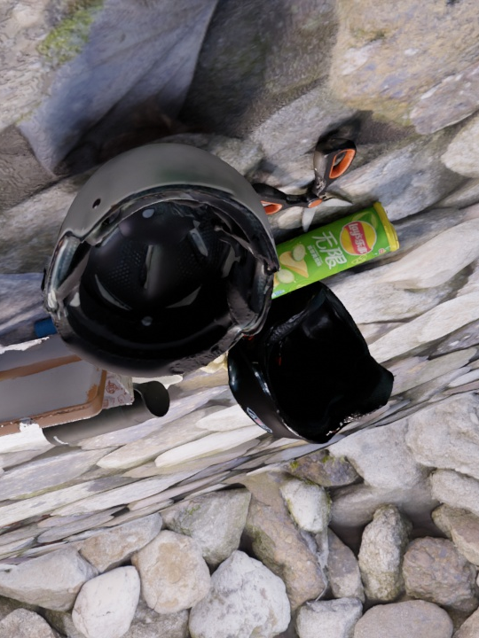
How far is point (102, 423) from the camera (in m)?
1.293
